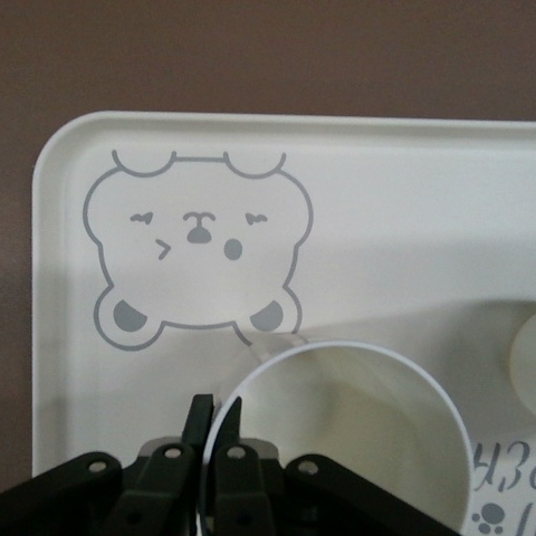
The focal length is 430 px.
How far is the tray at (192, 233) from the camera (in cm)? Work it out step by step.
Physical span ~ 22.0 cm
Edges: (33, 316), (517, 328)
Apparent span = sqrt((517 - 33)**2 + (328 - 316)**2) = 484 px
Depth = focal length * physical span / apparent span = 430 * 22.0 / 484 = 19.5 cm
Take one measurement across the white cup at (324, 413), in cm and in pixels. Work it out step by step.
Physical span ~ 9.6 cm
Edges: (225, 387), (470, 452)
Apparent span = sqrt((470 - 225)**2 + (452 - 387)**2) = 253 px
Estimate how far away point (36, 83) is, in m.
0.196
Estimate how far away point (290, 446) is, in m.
0.199
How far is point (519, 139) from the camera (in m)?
0.198
